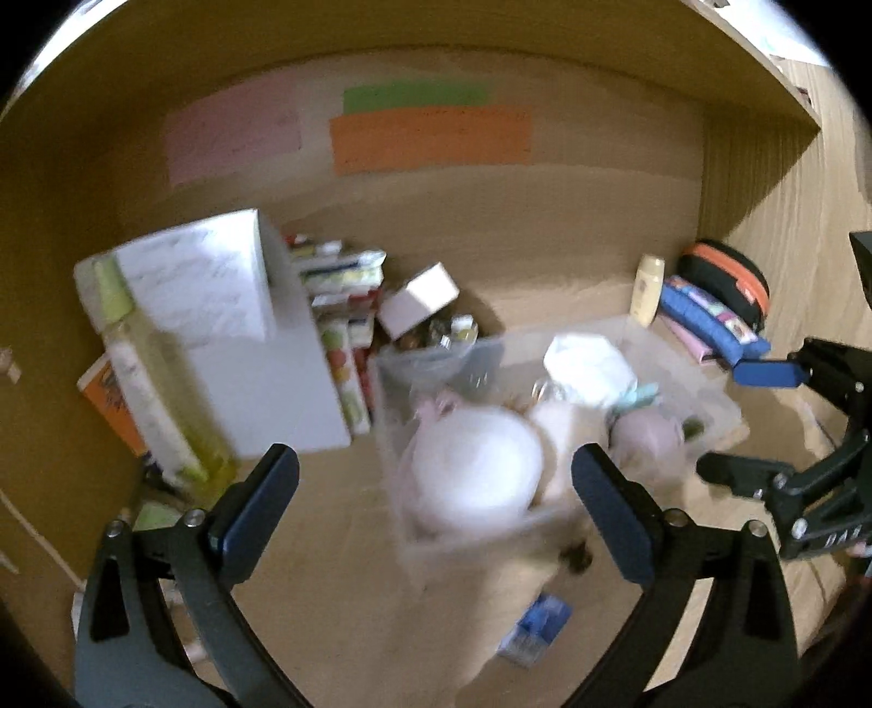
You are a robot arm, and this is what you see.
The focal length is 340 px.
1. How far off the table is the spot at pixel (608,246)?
It's 10.8 cm up.
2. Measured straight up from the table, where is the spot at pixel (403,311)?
It's 9.1 cm up.
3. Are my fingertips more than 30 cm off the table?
No.
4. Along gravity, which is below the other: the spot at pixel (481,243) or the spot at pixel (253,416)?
The spot at pixel (253,416) is lower.
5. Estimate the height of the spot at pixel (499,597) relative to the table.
Its height is 0.0 cm.
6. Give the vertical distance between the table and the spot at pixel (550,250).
It's 10.7 cm up.
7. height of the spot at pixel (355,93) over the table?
It's 29.5 cm up.
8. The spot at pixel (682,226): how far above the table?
Its height is 14.3 cm.
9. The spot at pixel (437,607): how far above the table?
It's 0.0 cm up.
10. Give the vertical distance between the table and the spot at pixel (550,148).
It's 23.1 cm up.
